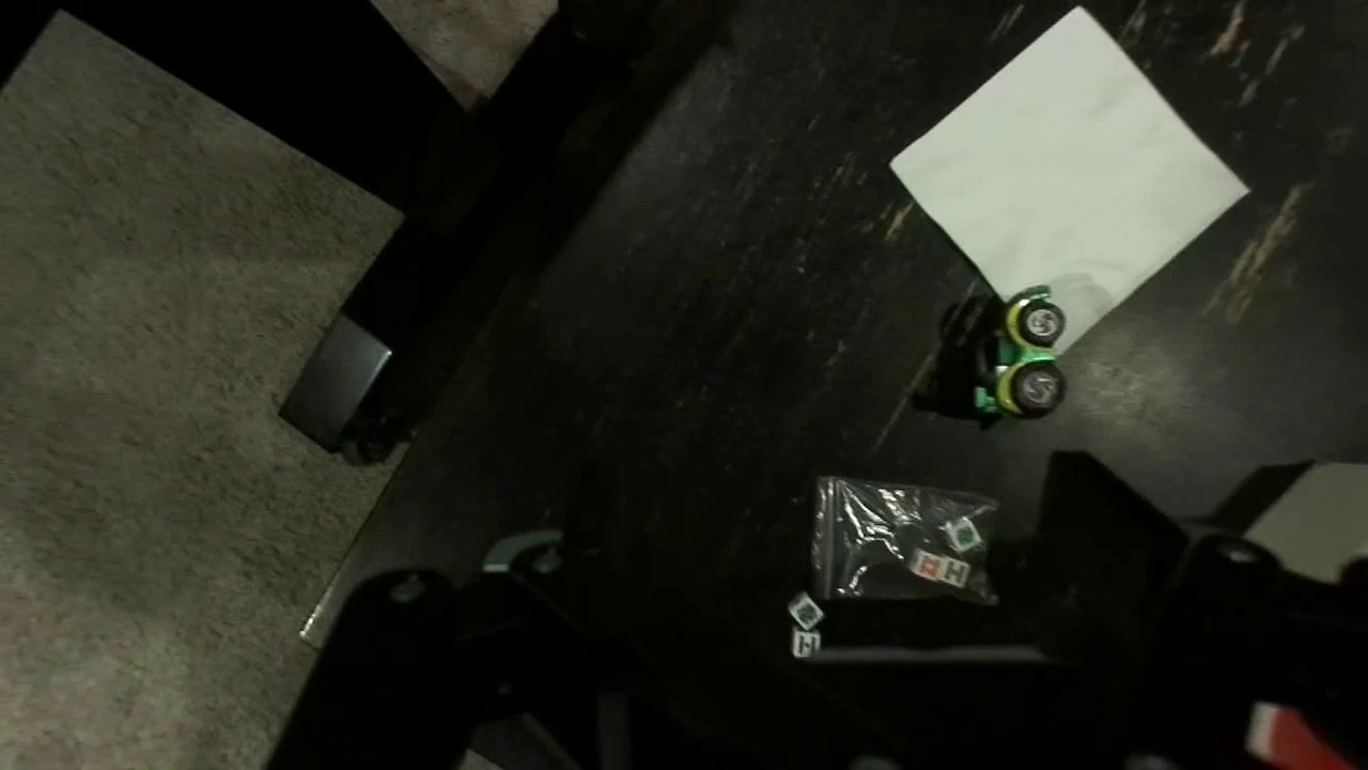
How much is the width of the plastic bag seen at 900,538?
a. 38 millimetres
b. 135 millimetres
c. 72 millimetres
c. 72 millimetres
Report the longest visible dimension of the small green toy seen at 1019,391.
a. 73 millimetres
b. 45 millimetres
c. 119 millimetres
a. 73 millimetres
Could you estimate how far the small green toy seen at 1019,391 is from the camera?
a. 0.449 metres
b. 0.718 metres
a. 0.449 metres
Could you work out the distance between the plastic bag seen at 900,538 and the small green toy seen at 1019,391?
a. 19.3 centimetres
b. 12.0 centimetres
b. 12.0 centimetres
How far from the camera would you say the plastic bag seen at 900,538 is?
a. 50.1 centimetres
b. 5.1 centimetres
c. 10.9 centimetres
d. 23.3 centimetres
a. 50.1 centimetres
